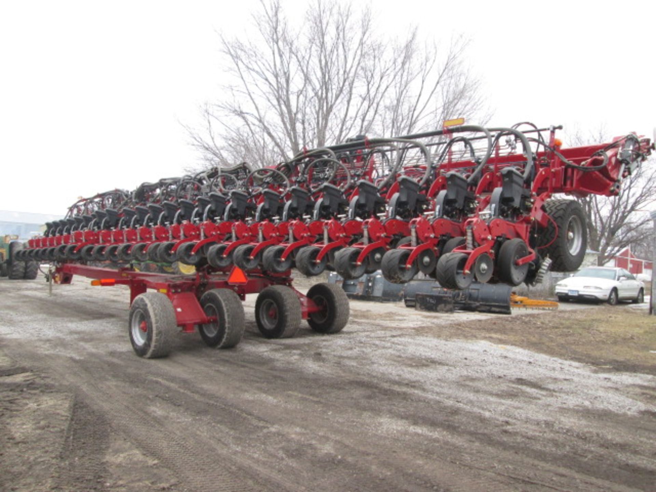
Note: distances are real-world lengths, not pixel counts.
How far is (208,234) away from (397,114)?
58.6 ft

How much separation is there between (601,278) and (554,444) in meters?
16.2

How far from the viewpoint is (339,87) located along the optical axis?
24.3 m

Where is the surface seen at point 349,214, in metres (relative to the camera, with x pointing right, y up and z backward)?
(0.27, 0.39, -6.65)

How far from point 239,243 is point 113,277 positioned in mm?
3774

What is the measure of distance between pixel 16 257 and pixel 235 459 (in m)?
15.6

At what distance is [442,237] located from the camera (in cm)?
567

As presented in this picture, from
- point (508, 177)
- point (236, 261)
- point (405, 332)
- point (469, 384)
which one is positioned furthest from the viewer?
point (405, 332)

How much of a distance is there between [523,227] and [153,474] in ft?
13.6

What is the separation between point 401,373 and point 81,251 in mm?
8261

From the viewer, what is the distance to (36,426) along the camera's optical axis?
4652 millimetres

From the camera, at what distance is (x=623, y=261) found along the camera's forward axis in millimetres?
53281

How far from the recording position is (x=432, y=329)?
1092 centimetres

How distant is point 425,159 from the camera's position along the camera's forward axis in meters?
6.62

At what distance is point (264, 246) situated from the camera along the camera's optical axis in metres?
7.45

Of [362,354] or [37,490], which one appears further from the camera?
[362,354]

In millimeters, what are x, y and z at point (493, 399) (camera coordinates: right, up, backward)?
(1780, -1655, -5801)

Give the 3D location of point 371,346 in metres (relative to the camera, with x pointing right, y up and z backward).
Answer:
(0.72, -1.64, -8.81)

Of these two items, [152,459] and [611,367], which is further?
[611,367]

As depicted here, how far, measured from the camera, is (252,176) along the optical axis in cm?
923

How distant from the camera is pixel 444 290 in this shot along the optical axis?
14.3m

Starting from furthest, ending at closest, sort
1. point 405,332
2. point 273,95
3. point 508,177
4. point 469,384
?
point 273,95 → point 405,332 → point 469,384 → point 508,177

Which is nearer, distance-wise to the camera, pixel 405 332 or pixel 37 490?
pixel 37 490
